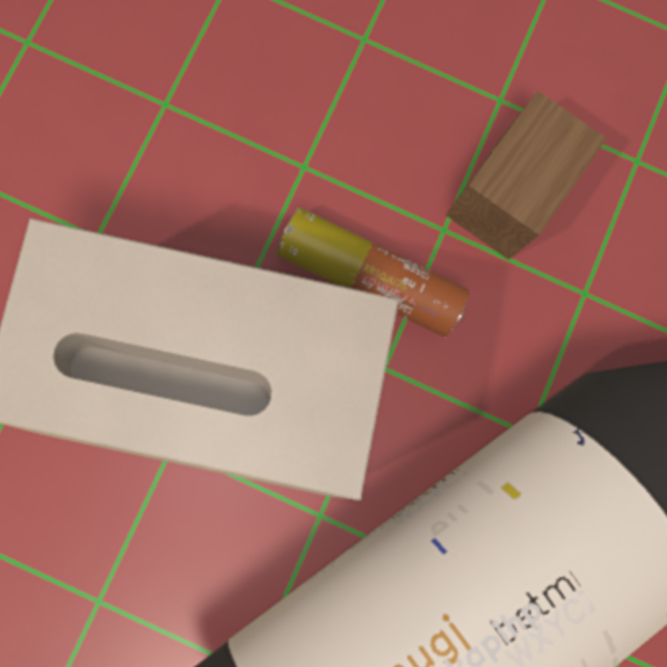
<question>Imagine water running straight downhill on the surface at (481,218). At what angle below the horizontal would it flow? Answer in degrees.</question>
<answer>90</answer>
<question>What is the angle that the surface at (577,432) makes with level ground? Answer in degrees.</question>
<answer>49</answer>
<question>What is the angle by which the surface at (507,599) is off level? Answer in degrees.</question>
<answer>10</answer>
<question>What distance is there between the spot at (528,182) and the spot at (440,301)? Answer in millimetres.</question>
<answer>48</answer>
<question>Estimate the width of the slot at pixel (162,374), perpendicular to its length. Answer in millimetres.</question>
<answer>12</answer>
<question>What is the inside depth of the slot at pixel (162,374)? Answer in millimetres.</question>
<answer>23</answer>
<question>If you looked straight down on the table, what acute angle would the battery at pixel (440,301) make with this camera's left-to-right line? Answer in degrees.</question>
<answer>25</answer>
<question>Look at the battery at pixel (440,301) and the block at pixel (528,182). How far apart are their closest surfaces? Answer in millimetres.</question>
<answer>22</answer>
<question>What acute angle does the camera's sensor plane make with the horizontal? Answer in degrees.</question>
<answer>12</answer>
